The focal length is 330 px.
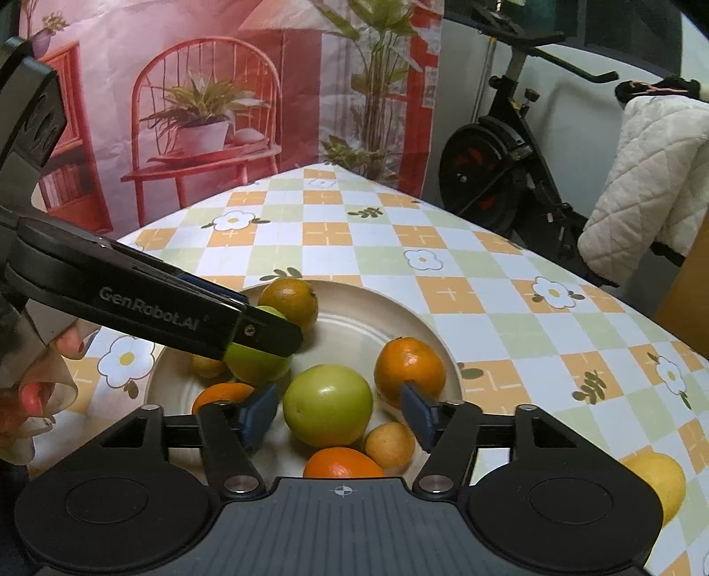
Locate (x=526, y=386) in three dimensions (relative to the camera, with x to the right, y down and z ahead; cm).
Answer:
(14.3, 5.8, 22.3)

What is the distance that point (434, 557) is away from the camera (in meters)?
0.038

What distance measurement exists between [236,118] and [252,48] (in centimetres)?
20.5

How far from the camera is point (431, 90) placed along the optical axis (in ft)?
2.824

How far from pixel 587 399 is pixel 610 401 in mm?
28

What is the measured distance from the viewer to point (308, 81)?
29.40 inches

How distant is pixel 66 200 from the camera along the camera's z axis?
65.2 centimetres

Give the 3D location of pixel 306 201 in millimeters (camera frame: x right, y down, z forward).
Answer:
(-48, -153, 446)

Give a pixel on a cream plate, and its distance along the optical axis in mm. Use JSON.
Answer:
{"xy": [354, 319], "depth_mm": 256}

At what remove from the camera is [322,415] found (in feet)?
0.440

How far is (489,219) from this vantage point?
1.134m

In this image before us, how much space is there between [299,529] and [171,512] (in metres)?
0.023

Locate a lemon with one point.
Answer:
[660, 480]

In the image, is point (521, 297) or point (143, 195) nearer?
point (521, 297)

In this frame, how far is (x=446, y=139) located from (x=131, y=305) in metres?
1.571

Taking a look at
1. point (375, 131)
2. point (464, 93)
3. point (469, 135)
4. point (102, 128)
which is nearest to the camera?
point (102, 128)

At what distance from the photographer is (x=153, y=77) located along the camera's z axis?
1.893ft

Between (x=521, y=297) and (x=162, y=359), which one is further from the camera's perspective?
(x=521, y=297)

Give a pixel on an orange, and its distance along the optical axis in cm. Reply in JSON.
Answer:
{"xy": [290, 299], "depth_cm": 22.2}

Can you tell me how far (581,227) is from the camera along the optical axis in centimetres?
73.4
